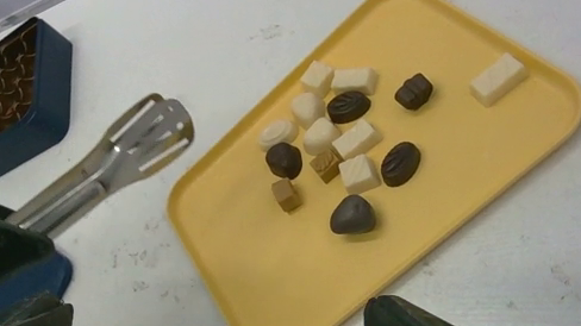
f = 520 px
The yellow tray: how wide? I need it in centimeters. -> ~31 centimetres
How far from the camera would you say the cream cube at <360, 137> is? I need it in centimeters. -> ~42 centimetres
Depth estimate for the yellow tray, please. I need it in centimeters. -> ~42 centimetres
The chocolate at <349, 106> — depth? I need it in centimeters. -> ~44 centimetres
